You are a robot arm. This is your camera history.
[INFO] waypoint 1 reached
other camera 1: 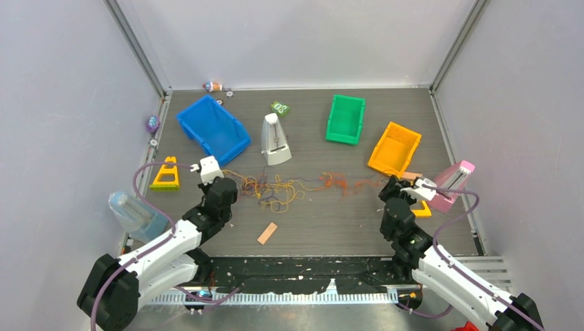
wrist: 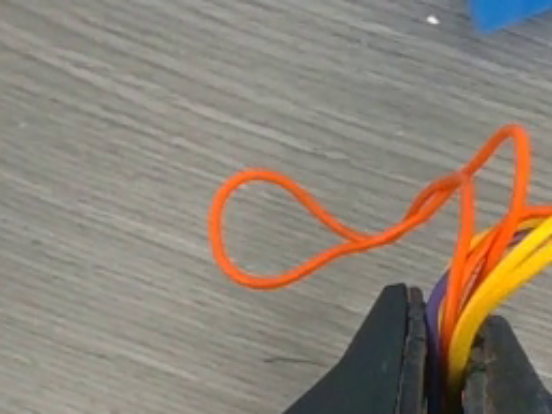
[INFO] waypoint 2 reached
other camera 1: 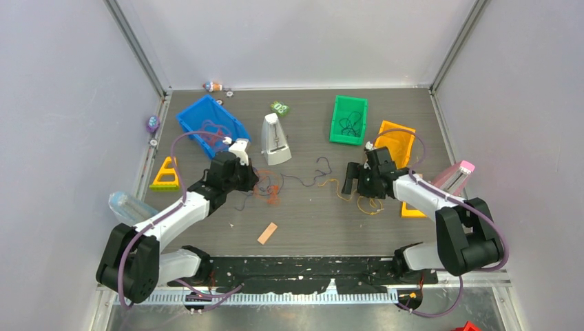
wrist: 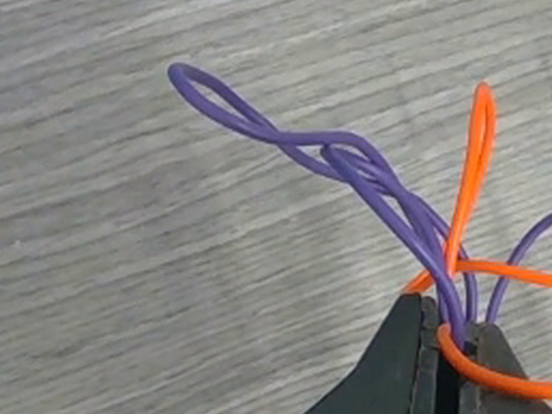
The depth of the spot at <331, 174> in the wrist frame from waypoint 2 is twenty-one centimetres.
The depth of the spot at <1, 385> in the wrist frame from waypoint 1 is twenty-four centimetres.
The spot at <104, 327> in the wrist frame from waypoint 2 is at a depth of twenty-one centimetres.
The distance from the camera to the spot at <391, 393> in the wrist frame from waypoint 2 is ten centimetres.
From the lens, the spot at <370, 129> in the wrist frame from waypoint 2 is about twenty-two centimetres away.
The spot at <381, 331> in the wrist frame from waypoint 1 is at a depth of thirteen centimetres.
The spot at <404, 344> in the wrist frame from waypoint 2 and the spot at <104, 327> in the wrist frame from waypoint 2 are eleven centimetres apart.
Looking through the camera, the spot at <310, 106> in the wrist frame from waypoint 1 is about twenty-six centimetres away.
